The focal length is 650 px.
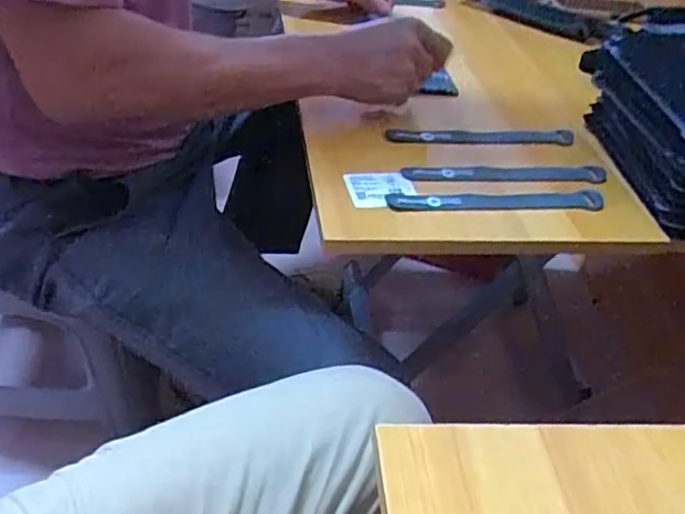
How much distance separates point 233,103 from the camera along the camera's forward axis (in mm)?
614

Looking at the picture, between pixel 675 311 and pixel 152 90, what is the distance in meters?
0.702

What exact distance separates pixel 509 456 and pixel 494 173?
1.012 ft

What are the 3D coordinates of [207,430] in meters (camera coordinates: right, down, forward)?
(-0.090, 0.116, 0.432)

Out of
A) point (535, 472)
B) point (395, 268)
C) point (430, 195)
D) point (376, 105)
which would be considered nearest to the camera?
point (535, 472)

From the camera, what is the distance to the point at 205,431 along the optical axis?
1.412ft

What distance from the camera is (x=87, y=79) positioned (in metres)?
0.524

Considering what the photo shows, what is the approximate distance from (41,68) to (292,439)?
0.350m

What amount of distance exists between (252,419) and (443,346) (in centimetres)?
52.0

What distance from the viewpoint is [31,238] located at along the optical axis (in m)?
0.624

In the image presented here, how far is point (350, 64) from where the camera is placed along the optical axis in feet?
2.067

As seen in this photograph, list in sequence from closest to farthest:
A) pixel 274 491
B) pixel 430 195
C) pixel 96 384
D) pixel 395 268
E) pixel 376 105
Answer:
pixel 274 491 < pixel 430 195 < pixel 376 105 < pixel 96 384 < pixel 395 268

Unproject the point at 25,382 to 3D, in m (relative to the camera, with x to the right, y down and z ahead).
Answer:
(-0.406, 0.160, 0.831)

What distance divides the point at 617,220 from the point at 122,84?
1.446ft

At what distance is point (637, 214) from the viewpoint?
0.572m

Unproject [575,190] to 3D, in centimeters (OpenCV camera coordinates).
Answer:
(21.8, -6.2, 60.6)

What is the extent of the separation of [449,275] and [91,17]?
0.791 m

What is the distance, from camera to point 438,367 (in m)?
0.927

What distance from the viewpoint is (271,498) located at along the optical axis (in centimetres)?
39.9

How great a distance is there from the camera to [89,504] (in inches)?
14.70

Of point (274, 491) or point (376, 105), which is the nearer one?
point (274, 491)

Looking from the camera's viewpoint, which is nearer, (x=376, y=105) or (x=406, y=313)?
(x=376, y=105)

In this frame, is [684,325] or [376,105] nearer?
[376,105]
